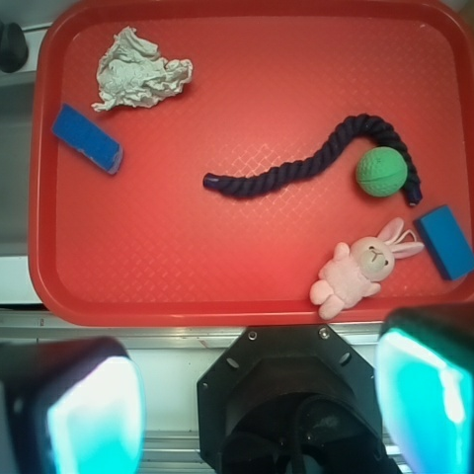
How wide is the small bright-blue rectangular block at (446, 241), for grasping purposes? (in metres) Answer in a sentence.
The small bright-blue rectangular block at (446, 241) is approximately 0.035 m in width.
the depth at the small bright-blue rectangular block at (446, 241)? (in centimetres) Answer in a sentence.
Measured from the camera, the small bright-blue rectangular block at (446, 241) is 28.1 cm away.
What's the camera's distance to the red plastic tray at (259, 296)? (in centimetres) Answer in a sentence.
Measured from the camera, the red plastic tray at (259, 296) is 28.7 cm away.
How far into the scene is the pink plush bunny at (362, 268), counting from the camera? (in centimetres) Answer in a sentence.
Measured from the camera, the pink plush bunny at (362, 268) is 26.0 cm away.
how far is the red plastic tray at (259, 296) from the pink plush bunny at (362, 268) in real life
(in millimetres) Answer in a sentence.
As the crow flies, the pink plush bunny at (362, 268) to the red plastic tray at (259, 296) is 92 mm.
